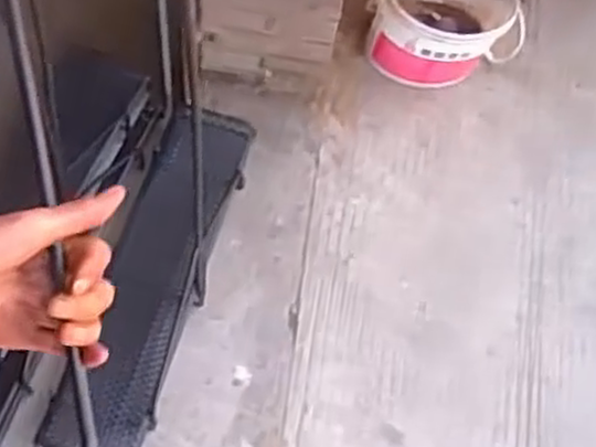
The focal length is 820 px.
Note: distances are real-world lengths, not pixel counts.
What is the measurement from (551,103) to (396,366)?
70.1 centimetres

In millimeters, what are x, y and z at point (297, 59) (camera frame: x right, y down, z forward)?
(-1, -300, 1491)

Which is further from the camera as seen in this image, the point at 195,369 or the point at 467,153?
the point at 467,153

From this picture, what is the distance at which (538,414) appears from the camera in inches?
56.63

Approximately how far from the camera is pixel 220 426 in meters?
1.334

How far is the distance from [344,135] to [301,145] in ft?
0.285

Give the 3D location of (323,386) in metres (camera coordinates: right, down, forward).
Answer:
(0.044, 0.275, 1.389)

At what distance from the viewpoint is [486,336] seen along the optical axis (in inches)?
57.40

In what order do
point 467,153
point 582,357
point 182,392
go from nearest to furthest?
point 182,392 < point 582,357 < point 467,153

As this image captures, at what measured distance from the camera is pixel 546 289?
1.541 meters

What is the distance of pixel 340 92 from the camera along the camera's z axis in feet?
5.394

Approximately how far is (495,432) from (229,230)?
576 mm

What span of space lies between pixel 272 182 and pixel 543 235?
0.539m

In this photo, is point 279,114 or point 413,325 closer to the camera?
point 413,325

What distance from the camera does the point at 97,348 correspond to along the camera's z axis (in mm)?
499

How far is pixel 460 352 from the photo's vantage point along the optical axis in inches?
56.61

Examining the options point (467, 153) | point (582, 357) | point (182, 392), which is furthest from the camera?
point (467, 153)

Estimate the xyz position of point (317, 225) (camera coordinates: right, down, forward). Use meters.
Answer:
(0.035, 0.004, 1.490)

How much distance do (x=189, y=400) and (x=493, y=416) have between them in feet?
1.686

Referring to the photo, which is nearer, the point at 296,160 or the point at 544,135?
the point at 296,160

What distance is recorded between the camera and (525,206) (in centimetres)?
160.4

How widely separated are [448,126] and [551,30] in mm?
363

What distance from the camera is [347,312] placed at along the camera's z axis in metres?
1.455
